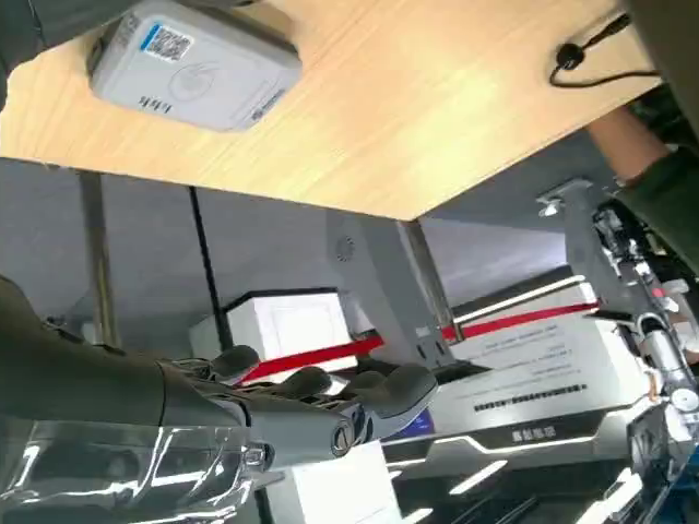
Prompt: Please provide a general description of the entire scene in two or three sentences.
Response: The photograph shows an indoor space viewed at a tilted angle, with a light wooden tabletop holding a pale grey case and a black cable. A dark robotic hand, with clear plastic material near its wrist, extends from the left. In the background, there are white structures, a red band, bright strip lights and some mechanical equipment, while part of a person's arm is visible at the right.

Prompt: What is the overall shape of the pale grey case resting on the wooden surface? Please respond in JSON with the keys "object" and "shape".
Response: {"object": "pale grey case", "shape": "rectangular with rounded corners"}

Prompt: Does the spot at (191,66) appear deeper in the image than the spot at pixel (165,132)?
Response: no

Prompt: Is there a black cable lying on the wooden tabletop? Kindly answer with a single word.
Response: Yes

